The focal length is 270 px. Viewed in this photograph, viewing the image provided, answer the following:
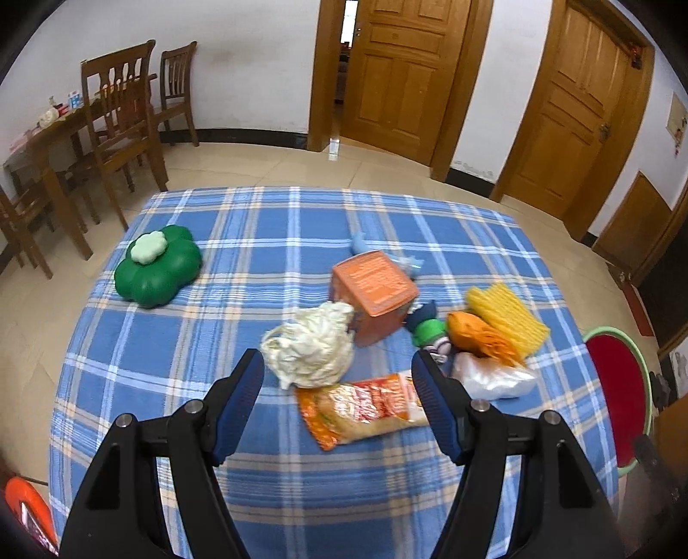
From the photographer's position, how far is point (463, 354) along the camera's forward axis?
0.168m

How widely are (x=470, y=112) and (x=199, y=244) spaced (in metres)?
1.676

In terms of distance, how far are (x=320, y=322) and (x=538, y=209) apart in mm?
2371

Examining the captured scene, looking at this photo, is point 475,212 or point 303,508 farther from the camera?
point 475,212

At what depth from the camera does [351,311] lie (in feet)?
0.468

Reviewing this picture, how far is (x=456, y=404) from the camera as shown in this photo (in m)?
0.075

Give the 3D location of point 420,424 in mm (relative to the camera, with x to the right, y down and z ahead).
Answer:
(51, 90, 147)

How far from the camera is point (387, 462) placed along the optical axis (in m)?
0.143

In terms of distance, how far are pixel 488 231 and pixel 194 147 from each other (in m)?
2.265

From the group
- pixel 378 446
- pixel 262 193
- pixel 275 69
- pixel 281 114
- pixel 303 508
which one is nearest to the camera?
pixel 303 508

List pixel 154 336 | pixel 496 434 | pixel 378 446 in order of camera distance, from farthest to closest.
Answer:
pixel 154 336 → pixel 378 446 → pixel 496 434

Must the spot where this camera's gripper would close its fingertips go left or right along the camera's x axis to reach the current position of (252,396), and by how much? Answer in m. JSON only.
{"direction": "left", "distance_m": 0.036}

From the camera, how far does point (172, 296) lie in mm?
199

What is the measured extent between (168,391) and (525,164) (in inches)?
88.24

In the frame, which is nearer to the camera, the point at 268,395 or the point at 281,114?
the point at 268,395

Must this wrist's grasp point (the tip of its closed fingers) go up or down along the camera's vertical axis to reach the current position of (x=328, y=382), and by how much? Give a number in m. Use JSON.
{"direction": "down", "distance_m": 0.022}

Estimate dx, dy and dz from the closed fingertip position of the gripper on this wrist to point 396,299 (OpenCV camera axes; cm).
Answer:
(3.7, -2.5, 4.3)

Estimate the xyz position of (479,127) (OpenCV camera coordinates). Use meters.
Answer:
(0.862, -0.977, 1.265)

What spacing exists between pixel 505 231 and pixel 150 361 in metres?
0.449

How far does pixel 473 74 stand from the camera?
3.370 ft

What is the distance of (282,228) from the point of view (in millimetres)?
276

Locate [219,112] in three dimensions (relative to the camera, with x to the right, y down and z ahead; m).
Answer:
(-0.929, -1.325, 1.562)

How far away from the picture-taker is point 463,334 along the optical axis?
173 mm

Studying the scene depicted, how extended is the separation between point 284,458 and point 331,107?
79.75 inches

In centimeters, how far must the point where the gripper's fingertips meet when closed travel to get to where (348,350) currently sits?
1.4

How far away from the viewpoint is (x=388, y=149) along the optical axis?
1.837 m

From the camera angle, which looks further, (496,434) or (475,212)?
(475,212)
